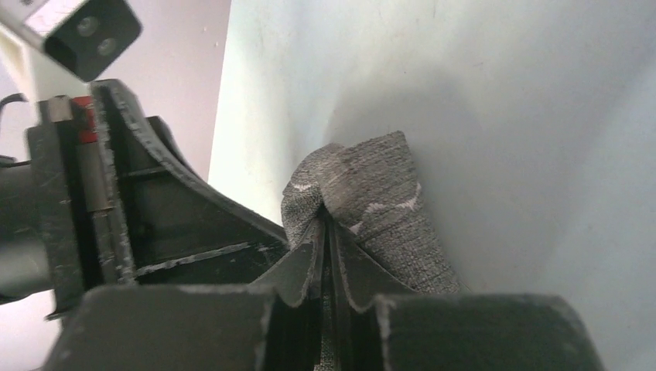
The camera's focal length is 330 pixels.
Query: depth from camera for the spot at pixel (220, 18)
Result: about 0.340 m
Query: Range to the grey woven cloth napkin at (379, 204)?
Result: about 0.110 m
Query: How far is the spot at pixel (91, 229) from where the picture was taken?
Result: about 0.124 m
